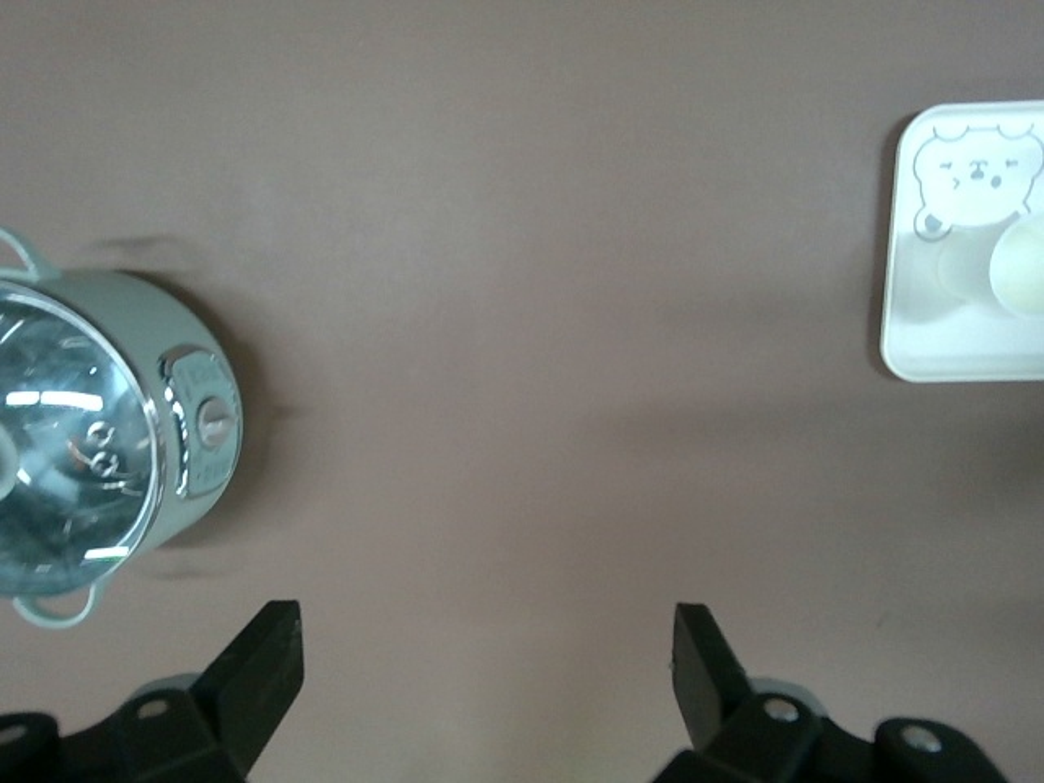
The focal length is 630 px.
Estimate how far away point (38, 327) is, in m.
0.498
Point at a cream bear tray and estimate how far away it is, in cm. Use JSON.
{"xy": [963, 318], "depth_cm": 53.2}
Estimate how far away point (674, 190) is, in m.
0.527
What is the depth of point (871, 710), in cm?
61.1
